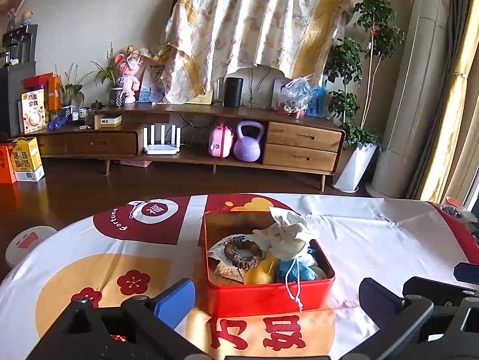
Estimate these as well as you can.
Q1. How wide do my fingers need to spread to hold the brown scrunchie in cm?
A1. 5.8

Q2. Give me the depth of the red box at pixel 265,299. I need it in cm.
A2. 34.8

Q3. Distance of the brown scrunchie from the lens in cm?
A3. 42.1

